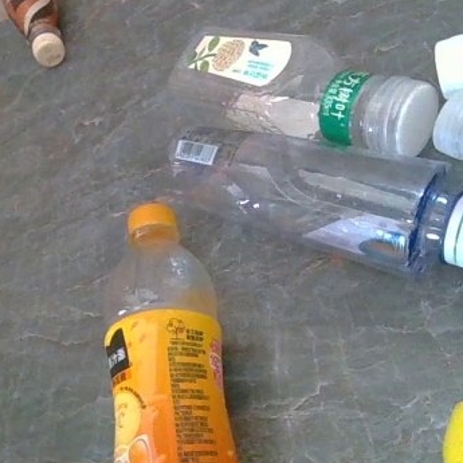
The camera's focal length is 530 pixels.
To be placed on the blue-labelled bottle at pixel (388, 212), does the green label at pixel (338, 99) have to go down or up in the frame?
Down.
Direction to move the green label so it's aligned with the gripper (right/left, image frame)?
Left.
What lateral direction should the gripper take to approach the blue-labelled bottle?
Right.
